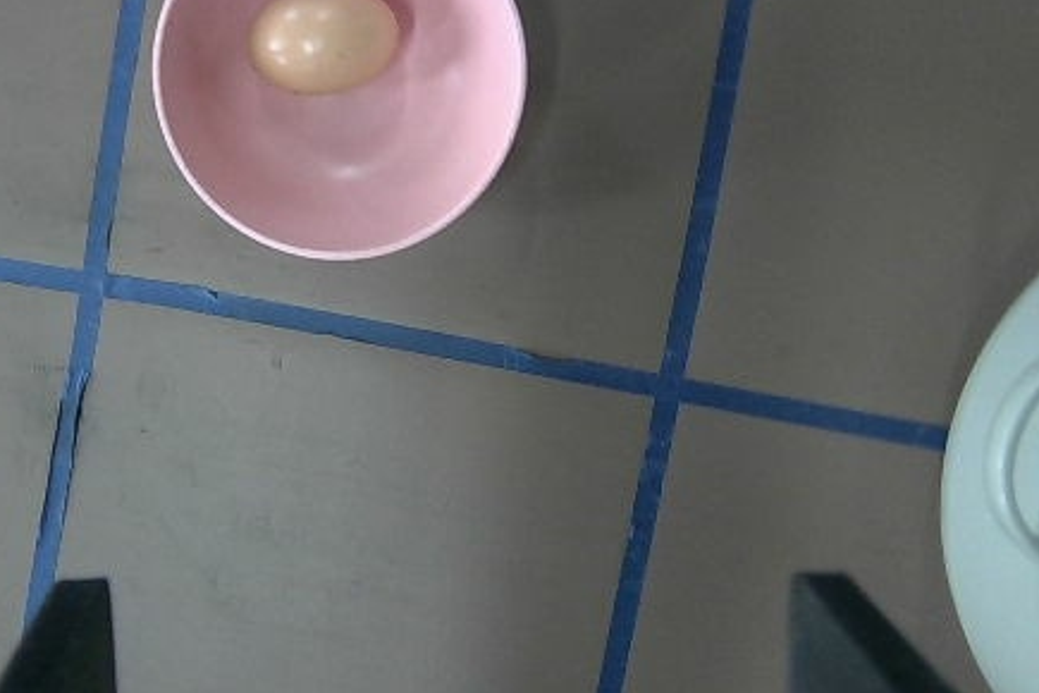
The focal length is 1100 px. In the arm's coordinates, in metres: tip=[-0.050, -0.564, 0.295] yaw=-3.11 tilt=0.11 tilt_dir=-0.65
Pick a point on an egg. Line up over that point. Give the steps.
Egg: pixel (328, 34)
Where the gripper would land: (448, 318)
Offset right in the picture ≈ -0.044 m
Offset up in the picture ≈ 0.112 m
Picture right, in the arm's axes = (cos(yaw), sin(yaw)) = (cos(-3.11), sin(-3.11)) = (-1.000, -0.032)
Picture up, in the arm's axes = (-sin(yaw), cos(yaw)) = (0.032, -1.000)
Move = offset right · picture right + offset up · picture up = -0.044 · (-1.000, -0.032) + 0.112 · (0.032, -1.000) = (0.048, -0.111) m
New position = tip + move = (-0.050, -0.564) + (0.048, -0.111) = (-0.002, -0.675) m
Distance to move = √(0.048² + (-0.111)²) = 0.121 m
Lined up before moving (within 0.02 m)? 0.121 ≥ 0.02, so no
